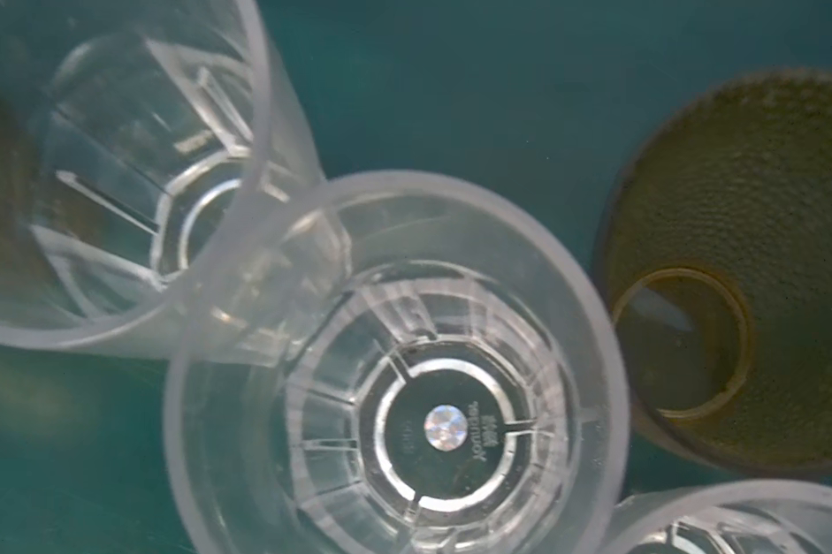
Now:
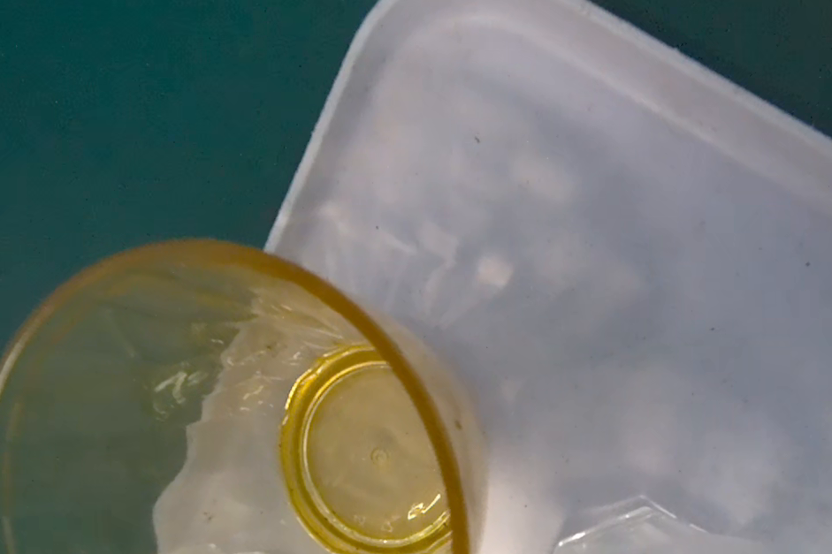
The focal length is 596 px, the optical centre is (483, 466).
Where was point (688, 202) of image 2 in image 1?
out of view
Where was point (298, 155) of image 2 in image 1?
out of view
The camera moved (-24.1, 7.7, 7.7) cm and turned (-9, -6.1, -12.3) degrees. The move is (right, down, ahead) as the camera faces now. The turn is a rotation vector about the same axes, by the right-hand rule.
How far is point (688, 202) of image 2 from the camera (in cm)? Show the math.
In image 1: out of view, so can't triangulate
Depth by eye ≈ 15.3 cm
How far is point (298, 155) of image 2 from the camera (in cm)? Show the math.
In image 1: out of view, so can't triangulate
Depth by eye ≈ 17.0 cm
